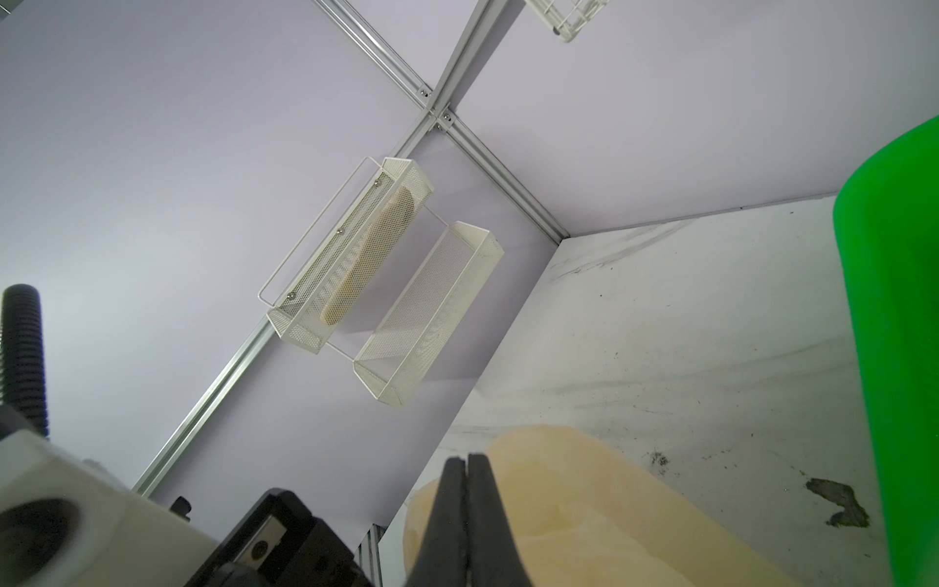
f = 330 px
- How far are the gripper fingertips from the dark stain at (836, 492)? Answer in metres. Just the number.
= 0.298
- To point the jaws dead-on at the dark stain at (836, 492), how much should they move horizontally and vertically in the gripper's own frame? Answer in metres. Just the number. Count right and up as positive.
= [0.256, -0.132]
